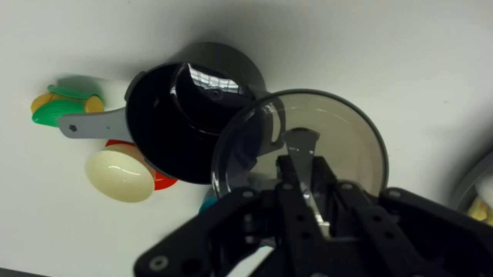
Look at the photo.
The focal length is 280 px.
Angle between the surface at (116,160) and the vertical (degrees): 89
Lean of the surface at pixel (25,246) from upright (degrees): 90
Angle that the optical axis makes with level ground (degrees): 56
